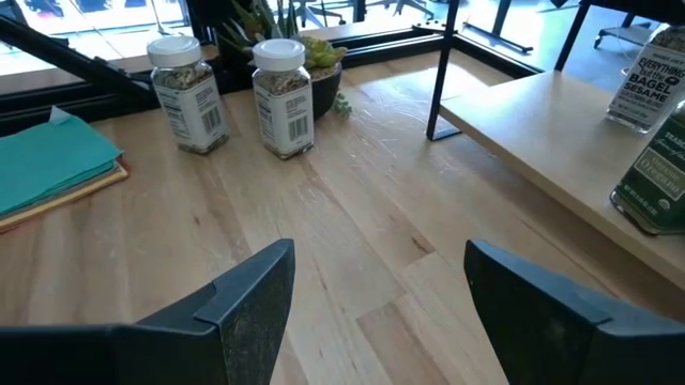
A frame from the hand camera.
**Question:** Suppose the white lid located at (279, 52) stays put and the green-lidded spice jar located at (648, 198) gets nudged away from it. Seen from the camera, does the green-lidded spice jar slide right or left?
**Answer:** right

**Question:** Using the usual image convention with the origin at the top-left corner, which has a smaller row index: the white lid or the green-lidded spice jar?
**Answer:** the white lid

**Question:** Which would a vertical shutter slit moving right-to-left across the frame expose last, the white lid or the green-lidded spice jar?
**Answer:** the white lid

**Question:** If you crop this photo a little at a time from the bottom edge, which of the white lid or the green-lidded spice jar gets cut off first?
**Answer:** the green-lidded spice jar

